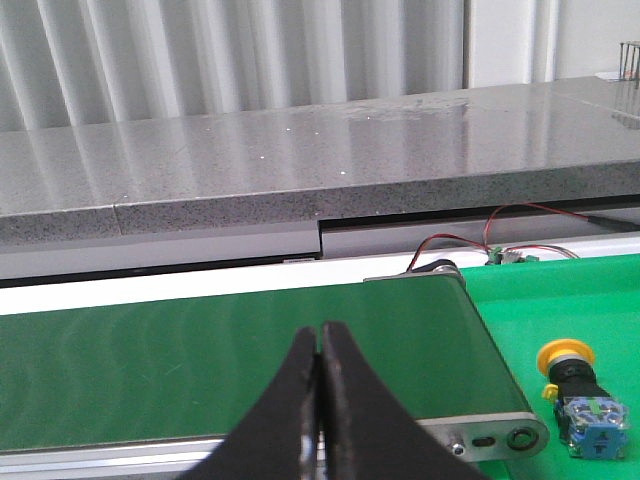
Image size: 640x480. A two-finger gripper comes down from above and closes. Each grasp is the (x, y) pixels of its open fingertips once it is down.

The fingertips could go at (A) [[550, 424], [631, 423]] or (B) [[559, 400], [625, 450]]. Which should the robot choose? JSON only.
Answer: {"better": "A", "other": "finger_hits_object"}

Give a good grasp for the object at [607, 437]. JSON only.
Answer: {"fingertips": [[524, 366], [639, 447]]}

